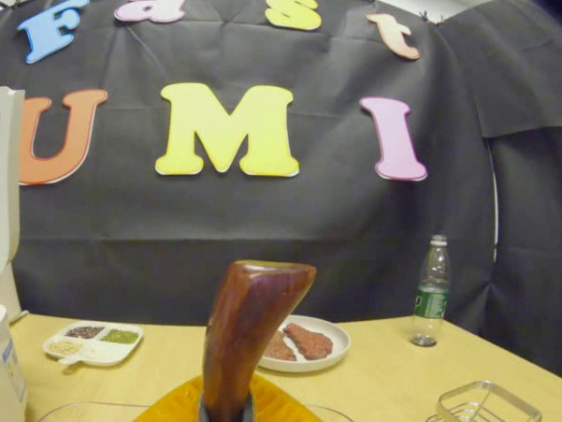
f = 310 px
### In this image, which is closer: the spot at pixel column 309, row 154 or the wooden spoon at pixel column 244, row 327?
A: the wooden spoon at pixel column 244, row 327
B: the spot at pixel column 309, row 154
A: the wooden spoon at pixel column 244, row 327

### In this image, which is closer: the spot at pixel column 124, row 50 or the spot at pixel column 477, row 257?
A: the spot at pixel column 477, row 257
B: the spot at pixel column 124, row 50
B: the spot at pixel column 124, row 50

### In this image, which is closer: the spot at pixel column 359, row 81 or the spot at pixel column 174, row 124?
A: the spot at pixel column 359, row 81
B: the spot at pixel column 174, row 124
B: the spot at pixel column 174, row 124

